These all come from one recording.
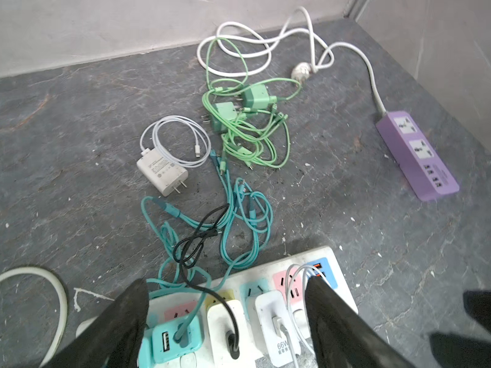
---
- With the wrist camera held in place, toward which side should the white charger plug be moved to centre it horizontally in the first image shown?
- right
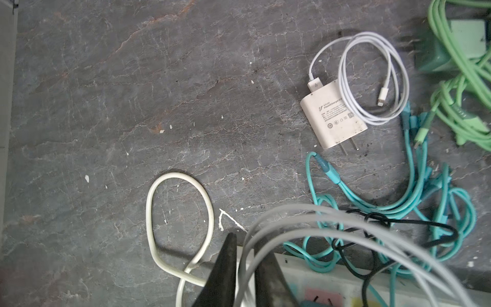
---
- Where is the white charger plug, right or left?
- right
